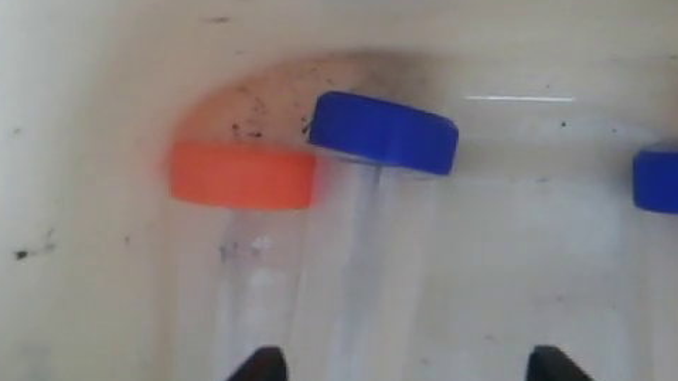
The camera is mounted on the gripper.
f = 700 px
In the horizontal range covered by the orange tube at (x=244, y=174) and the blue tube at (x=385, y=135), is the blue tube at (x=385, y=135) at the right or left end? right
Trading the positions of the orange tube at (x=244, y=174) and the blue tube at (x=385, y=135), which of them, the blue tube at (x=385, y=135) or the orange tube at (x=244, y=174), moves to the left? the blue tube
